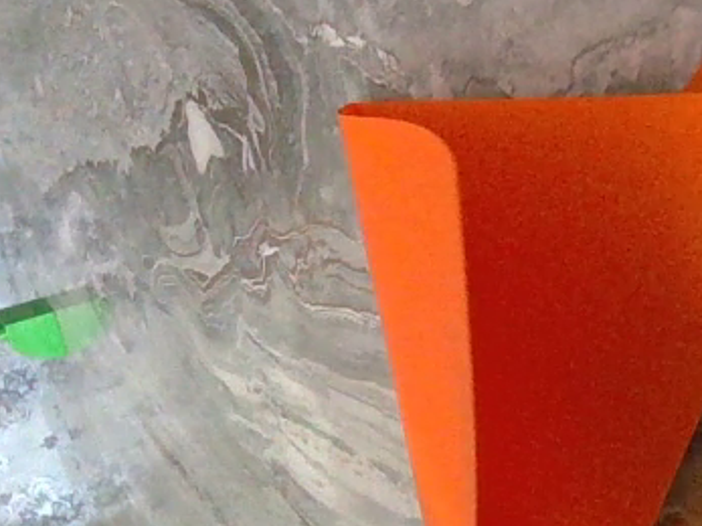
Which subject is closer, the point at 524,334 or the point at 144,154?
the point at 524,334

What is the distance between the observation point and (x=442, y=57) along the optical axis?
0.116 metres

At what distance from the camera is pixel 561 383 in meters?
0.086

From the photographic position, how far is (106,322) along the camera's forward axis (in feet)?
1.307

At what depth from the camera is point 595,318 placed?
8.2 cm

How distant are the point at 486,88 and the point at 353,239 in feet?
0.174

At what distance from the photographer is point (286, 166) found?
0.172 metres

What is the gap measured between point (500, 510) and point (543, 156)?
0.146ft

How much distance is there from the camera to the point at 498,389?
0.290ft

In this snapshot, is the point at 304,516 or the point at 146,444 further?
the point at 146,444

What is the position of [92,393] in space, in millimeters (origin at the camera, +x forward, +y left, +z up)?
(508, 157, -81)

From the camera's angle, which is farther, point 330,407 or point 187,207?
point 187,207

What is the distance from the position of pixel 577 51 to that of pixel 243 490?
22.1 cm

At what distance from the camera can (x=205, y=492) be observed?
329 millimetres

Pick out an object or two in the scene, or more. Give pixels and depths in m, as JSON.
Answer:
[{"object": "paper", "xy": [597, 328], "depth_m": 0.083}]

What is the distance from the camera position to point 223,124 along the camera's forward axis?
0.640 ft

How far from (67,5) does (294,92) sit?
0.515 feet

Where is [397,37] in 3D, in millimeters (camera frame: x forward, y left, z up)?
(124, -7, 35)
